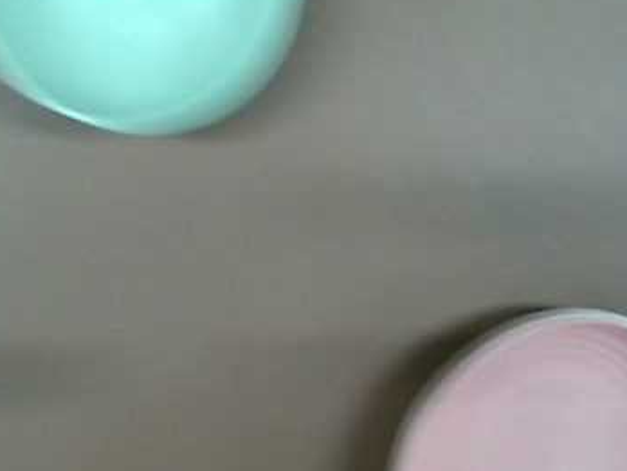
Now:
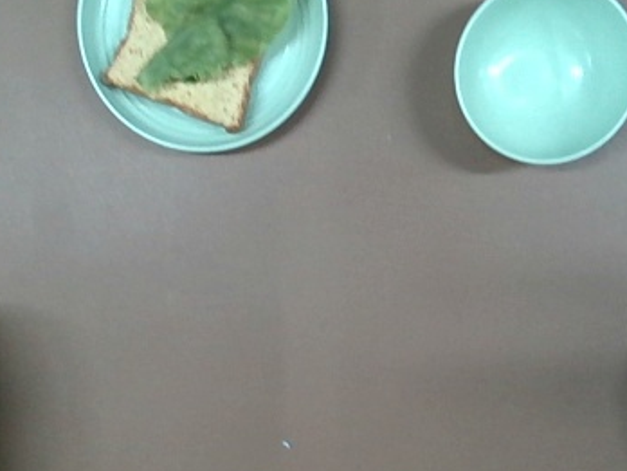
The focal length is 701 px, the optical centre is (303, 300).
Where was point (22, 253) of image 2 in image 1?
out of view
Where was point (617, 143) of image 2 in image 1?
[284, 100]
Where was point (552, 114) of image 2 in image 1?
[169, 43]
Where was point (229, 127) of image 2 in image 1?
out of view
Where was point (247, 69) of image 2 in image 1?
out of view
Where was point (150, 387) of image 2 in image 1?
out of view
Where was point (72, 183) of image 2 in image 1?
out of view
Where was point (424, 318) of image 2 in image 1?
out of view
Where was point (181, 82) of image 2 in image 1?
out of view
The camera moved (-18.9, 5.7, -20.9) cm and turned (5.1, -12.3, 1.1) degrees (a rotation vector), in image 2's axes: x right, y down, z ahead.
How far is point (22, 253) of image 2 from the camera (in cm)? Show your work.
Same point in image 1: out of view, so can't triangulate
Depth by eye ≈ 60.0 cm
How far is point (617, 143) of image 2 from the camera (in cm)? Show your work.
Same point in image 1: (284, 100)
Lens distortion: small
With the camera's turn undone = (284, 100) rotated by (-5.1, 12.3, -1.1) degrees = (432, 162)
Parallax in x = 432 - 617 = -185 px
Pixels from centre = 432 - 303 = 129 px
Depth = (focal length * move right - pixels from centre * move ahead) / parallax = (701 * (-18.9) - 129 * (-20.9)) / (-185) = (-13248.9 - (-2696.1)) / (-185) = -10552.8 / (-185) = 57.0 cm
